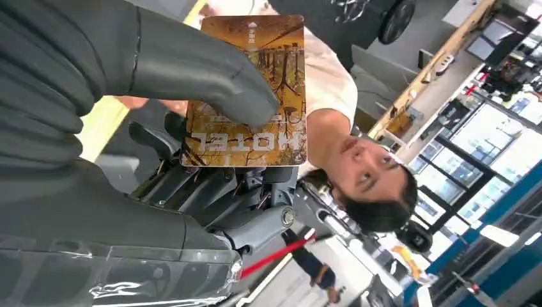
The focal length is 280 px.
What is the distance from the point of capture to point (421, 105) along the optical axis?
2508 millimetres

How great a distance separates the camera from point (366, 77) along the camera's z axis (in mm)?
2557

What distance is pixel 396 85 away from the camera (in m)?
2.42

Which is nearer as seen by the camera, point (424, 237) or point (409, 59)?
point (424, 237)

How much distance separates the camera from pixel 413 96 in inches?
94.16

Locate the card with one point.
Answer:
(293, 84)

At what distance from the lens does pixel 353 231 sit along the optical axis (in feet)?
6.25

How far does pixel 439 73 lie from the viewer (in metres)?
2.27

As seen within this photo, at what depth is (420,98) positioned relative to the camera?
2500 mm

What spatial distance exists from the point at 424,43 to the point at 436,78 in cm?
32.2

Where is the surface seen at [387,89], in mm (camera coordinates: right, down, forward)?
(1038, -595, 2478)

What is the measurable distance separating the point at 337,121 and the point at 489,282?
3887 mm

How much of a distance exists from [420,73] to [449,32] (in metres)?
0.40

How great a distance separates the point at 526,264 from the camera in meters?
3.08

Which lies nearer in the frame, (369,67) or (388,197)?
(388,197)

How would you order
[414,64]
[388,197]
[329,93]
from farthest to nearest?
[414,64] > [329,93] > [388,197]

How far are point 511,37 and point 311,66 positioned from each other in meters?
2.35

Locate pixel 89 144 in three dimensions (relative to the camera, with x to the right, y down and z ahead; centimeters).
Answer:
(-38.3, -2.5, 57.8)
